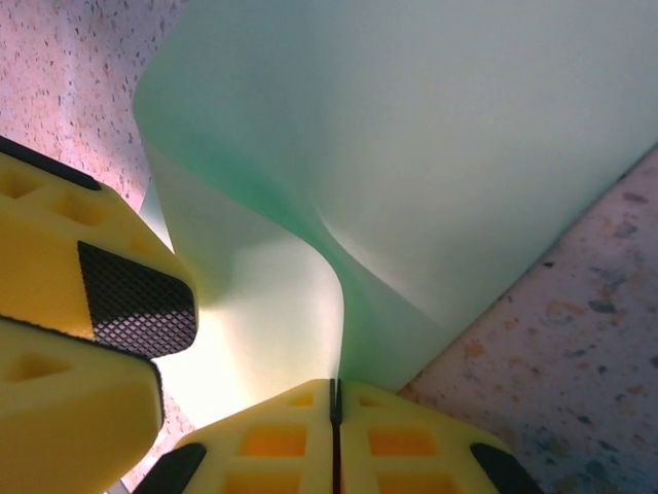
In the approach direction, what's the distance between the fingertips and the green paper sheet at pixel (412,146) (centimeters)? 0.5 cm ahead.
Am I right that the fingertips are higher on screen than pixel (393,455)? Yes.
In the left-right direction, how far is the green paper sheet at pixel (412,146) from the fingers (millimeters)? 13 mm right.
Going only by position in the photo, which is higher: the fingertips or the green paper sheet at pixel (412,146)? In the photo, the green paper sheet at pixel (412,146) appears higher than the fingertips.
